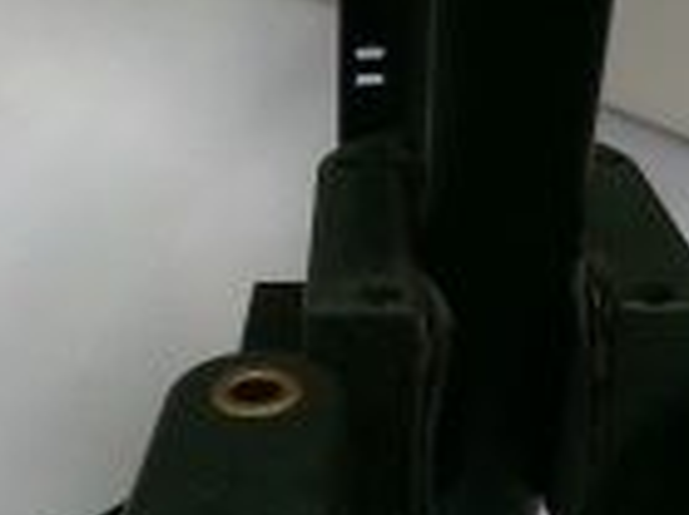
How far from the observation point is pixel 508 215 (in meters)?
0.08

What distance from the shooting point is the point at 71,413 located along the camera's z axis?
0.777 feet

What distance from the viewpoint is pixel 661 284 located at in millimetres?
80

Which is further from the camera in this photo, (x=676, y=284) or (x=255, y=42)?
(x=255, y=42)

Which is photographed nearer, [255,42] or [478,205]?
[478,205]

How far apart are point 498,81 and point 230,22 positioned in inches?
9.65

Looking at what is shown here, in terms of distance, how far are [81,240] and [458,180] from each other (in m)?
0.20

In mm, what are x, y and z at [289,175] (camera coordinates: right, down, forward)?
(-14, -21, 275)

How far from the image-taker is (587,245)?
0.282ft

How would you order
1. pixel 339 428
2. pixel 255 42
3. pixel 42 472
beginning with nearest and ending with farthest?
pixel 339 428 < pixel 42 472 < pixel 255 42

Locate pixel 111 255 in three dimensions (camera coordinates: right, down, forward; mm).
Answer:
(-56, -1, 261)

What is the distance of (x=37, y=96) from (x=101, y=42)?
26 mm

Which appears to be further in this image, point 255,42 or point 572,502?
point 255,42

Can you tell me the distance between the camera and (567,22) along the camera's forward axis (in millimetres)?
71

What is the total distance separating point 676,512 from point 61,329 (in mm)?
190

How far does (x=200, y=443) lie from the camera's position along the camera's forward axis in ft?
0.23

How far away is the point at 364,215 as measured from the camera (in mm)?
94

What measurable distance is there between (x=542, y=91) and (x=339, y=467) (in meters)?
0.03

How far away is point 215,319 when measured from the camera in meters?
0.25

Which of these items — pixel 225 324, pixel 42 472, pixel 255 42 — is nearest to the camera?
pixel 42 472

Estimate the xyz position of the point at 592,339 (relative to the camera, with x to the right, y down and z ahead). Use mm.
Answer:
(19, 6, 81)

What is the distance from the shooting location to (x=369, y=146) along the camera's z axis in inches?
4.43
